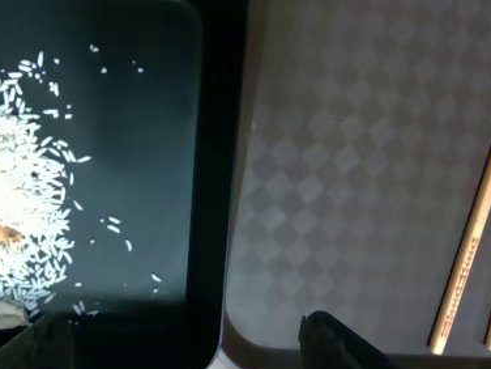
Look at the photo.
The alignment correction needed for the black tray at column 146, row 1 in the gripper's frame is 0.017 m to the left and 0.061 m up.
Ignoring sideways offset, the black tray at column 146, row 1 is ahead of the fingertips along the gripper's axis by 0.143 m.
